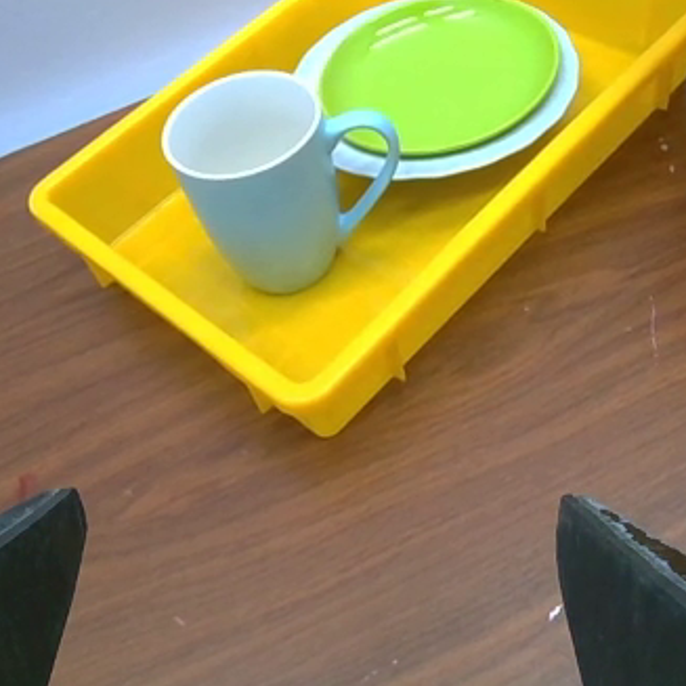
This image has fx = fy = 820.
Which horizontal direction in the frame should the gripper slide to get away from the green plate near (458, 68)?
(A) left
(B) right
(A) left
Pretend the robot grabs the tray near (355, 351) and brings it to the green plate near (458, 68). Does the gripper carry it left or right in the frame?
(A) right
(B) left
(A) right
